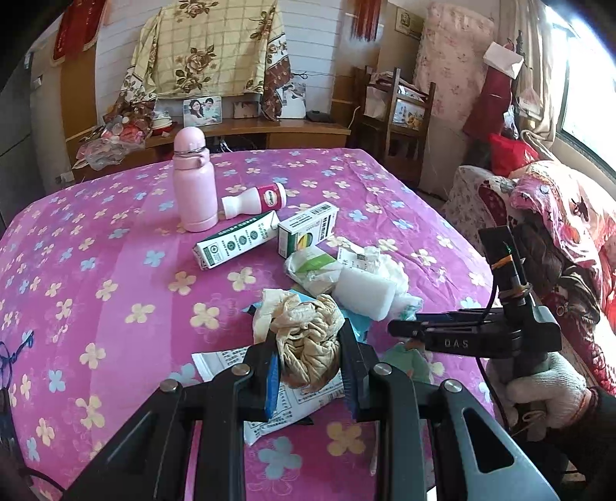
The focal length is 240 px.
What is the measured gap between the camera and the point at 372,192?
537 millimetres

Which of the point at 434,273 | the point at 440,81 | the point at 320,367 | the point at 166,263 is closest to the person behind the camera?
the point at 320,367

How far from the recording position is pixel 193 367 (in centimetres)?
20.4

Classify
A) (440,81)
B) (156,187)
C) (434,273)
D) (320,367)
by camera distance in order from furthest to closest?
1. (440,81)
2. (156,187)
3. (434,273)
4. (320,367)

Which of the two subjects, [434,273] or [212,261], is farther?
[434,273]

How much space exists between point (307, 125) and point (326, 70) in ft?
1.748

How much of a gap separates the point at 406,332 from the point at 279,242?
203mm

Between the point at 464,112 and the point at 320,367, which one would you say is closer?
the point at 320,367

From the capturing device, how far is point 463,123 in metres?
1.244

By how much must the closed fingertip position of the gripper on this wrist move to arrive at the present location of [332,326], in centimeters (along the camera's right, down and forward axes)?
(1.2, -0.6, -2.3)

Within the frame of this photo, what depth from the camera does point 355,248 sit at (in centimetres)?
33.5

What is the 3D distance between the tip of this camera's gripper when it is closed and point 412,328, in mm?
123

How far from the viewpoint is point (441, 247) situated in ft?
1.312

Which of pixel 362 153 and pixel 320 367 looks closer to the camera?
pixel 320 367

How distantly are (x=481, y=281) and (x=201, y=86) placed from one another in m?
1.654

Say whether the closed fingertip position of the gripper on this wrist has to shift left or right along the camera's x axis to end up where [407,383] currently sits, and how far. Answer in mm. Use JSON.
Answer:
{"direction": "right", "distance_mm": 35}

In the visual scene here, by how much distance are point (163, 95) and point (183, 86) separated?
0.470 ft

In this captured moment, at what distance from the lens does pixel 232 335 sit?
0.779 feet

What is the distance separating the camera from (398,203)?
0.511 meters

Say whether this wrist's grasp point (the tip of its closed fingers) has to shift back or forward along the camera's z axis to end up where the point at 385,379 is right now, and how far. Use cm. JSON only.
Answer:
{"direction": "back", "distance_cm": 5.8}

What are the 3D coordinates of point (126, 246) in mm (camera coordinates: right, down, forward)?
(-309, -31, 316)

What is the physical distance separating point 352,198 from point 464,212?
0.777 m

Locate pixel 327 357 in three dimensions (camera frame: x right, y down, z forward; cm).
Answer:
(0.9, 4.1, 9.9)

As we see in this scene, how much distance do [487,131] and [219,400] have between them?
1786mm

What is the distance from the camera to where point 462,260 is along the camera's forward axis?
0.381 m

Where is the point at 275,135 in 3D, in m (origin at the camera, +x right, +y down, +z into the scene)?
(-0.196, -0.782, 1.271)

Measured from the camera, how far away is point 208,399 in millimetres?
61
